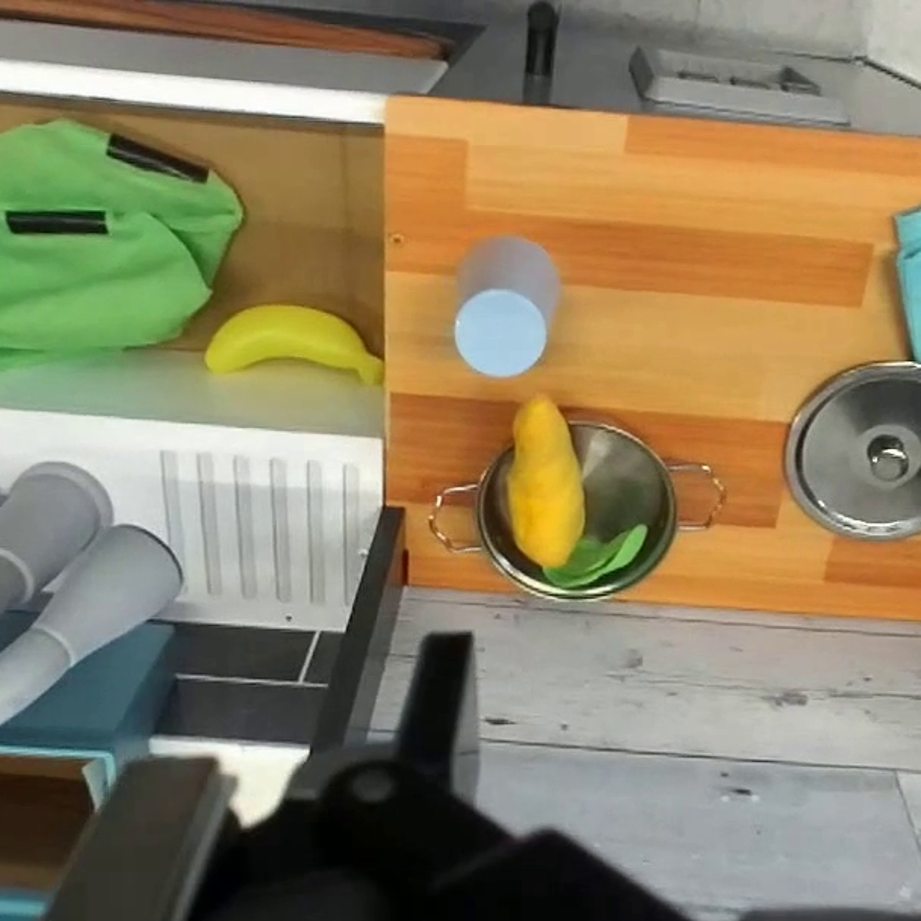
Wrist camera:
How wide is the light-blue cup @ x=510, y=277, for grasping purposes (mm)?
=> Somewhere near 39 millimeters.
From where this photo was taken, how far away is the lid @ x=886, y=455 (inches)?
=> 21.6 inches from the camera.
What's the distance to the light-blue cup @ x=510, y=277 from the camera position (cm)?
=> 46.6 centimeters.
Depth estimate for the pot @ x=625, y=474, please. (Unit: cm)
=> It's 55.0 centimeters away.
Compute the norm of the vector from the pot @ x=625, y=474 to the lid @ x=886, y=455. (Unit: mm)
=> Roughly 129 millimeters in a straight line.
